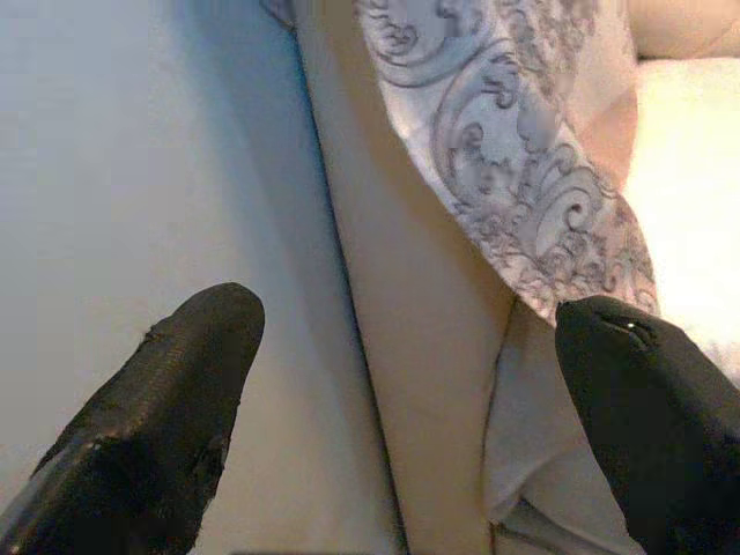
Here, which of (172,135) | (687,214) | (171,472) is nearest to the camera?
(171,472)

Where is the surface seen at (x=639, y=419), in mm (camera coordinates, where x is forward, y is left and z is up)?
(75, -42, -22)

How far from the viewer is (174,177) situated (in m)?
0.283

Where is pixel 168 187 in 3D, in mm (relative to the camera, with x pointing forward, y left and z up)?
(281, 125, 55)

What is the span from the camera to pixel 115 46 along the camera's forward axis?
0.795 feet

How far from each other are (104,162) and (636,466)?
27.1 centimetres

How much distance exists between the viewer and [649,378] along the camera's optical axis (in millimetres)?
72

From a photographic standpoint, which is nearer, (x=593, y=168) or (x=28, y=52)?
(x=28, y=52)

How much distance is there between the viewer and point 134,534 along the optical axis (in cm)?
6.1

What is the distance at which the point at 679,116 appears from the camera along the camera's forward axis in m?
0.631

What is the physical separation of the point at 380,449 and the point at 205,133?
1.353 feet

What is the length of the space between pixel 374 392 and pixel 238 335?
0.445m

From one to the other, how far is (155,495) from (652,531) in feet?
0.242

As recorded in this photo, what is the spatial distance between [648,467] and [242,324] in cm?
7.4

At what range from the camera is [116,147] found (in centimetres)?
25.2

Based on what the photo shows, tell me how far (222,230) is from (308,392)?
0.582 ft

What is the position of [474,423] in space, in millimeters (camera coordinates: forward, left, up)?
(491, -104, -152)

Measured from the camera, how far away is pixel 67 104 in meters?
0.228

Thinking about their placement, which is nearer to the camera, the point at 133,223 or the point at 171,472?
the point at 171,472

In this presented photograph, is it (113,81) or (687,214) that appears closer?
(113,81)

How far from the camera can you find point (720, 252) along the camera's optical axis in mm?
459

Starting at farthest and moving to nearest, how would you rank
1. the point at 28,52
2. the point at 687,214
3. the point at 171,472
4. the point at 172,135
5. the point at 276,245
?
the point at 687,214
the point at 276,245
the point at 172,135
the point at 28,52
the point at 171,472

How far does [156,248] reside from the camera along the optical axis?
0.922 feet
